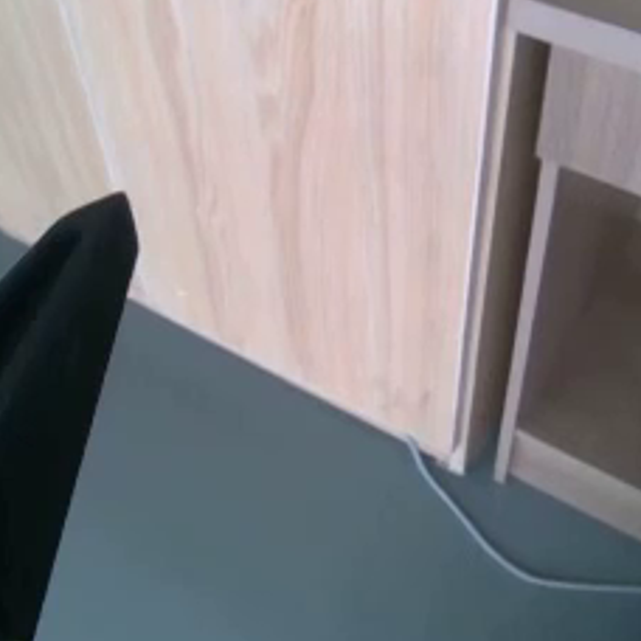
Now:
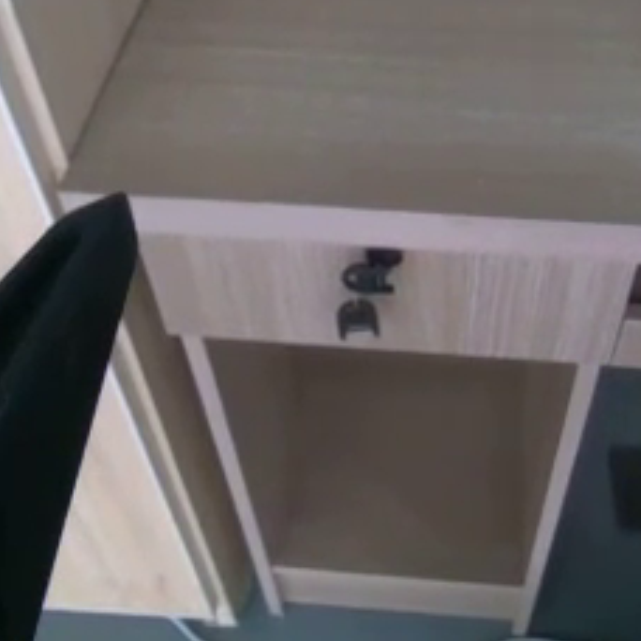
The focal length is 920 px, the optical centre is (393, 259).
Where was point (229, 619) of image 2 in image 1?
[458, 466]
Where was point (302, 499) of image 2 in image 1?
[559, 387]
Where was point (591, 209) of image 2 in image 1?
out of view
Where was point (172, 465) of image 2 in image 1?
[484, 285]
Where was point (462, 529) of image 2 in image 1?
out of view
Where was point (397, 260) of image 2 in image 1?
out of view
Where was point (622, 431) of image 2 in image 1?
out of view
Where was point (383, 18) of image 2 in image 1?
out of view
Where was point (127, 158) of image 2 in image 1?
out of view
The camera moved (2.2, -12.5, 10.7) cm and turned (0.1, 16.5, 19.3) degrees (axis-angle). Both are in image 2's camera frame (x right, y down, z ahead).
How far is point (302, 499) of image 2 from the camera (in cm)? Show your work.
Same point in image 1: (559, 387)
Lens distortion: small
Corrected for the turn = (559, 387) rotated by (-0.1, -16.5, -19.3) degrees = (330, 369)
Shift in y = 369 - 499 = -130 px
Pixels from centre = 369 - 259 = 110 px
Depth = (focal length * move down - pixels from centre * move ahead) / shift = (920 * (-12.5) - 110 * 10.7) / (-130) = (-11500 - 1177) / (-130) = -12677 / (-130) = 97.5 cm
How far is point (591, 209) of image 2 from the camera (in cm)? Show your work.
Same point in image 1: out of view, so can't triangulate
Estimated depth ≈ 47.6 cm
